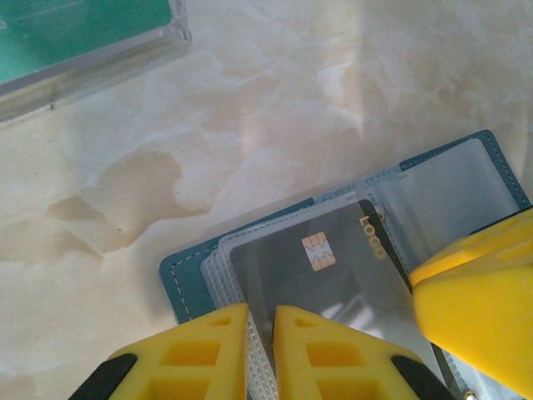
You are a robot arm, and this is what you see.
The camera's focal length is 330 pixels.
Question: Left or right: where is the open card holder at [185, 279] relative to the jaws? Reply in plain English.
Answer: To grasp the open card holder at [185, 279], the jaws have to slide left.

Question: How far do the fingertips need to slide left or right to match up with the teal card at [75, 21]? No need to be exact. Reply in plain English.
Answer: To be in line with the teal card at [75, 21], the fingertips should slide 55 millimetres to the left.

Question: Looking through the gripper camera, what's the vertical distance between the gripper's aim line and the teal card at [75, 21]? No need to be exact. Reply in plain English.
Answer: For the arm to point straight at the teal card at [75, 21], its up/down shift in the gripper's own frame is 78 millimetres up.

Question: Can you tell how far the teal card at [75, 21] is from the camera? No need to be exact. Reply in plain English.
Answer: Relative to the camera, the teal card at [75, 21] sits at a depth of 93 millimetres.

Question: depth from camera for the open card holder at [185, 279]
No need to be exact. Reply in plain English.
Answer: The camera depth at the open card holder at [185, 279] is 98 millimetres.

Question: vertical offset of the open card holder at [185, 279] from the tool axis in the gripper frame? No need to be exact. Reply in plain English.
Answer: The gripper's vertical error to the open card holder at [185, 279], expressed in its own frame, is 8 millimetres up.

